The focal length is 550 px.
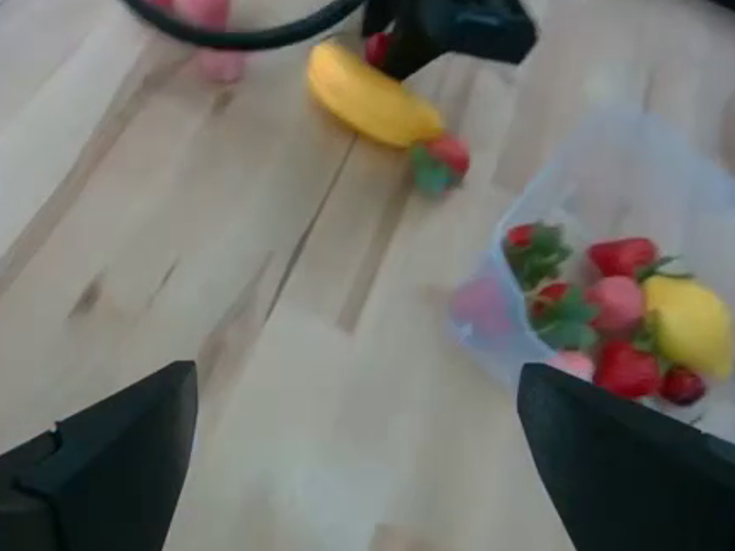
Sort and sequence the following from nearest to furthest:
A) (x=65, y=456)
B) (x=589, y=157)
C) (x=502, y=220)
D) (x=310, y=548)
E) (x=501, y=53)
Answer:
(x=65, y=456)
(x=310, y=548)
(x=501, y=53)
(x=502, y=220)
(x=589, y=157)

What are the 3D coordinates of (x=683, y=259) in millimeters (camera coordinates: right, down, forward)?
(206, -10, 384)

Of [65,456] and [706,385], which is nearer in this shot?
[65,456]

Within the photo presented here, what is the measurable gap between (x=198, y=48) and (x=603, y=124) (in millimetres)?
288

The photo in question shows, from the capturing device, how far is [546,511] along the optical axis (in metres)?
0.284

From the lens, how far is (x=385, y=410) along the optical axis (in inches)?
11.02

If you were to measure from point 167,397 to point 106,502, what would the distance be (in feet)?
0.070

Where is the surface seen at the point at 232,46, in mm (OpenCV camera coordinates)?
(-80, -134, 319)

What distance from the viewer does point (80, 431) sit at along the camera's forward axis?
0.070 meters

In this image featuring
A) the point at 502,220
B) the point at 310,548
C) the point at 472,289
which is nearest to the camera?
the point at 310,548

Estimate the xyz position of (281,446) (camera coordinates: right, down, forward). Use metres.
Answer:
(-0.041, 0.081, 0.257)

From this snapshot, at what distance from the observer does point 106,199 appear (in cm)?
28.1

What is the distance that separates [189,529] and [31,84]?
0.256m

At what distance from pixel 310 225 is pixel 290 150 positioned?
51 millimetres

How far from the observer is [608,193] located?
0.390 m

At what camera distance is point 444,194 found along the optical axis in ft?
1.144

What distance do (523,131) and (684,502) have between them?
35.1 cm

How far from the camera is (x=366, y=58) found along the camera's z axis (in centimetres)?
36.1

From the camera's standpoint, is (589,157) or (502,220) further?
(589,157)

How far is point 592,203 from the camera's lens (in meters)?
0.382

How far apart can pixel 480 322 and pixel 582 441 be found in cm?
20.8

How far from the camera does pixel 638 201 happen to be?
0.395m

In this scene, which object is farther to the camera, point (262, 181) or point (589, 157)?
point (589, 157)
